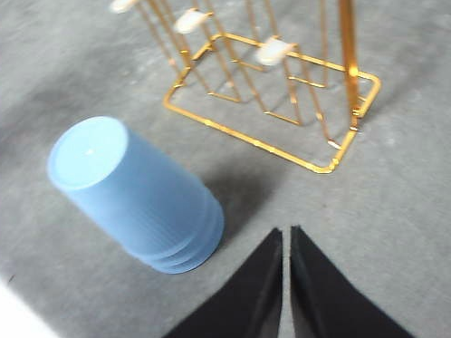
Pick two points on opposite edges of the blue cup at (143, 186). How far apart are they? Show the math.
Physical span: about 7.1 cm
Edges: (104, 230), (169, 158)
Apparent span = sqrt((169 - 104)^2 + (230 - 158)^2) = 97 px
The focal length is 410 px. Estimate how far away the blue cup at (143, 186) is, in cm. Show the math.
Depth = focal length * physical span / apparent span = 410 * 7.1 / 97 = 30.0 cm
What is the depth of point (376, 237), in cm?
35.1
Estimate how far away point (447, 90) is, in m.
0.417
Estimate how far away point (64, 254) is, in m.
0.404
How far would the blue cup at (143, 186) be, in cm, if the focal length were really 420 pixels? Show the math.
Depth = focal length * physical span / apparent span = 420 * 7.1 / 97 = 30.7 cm
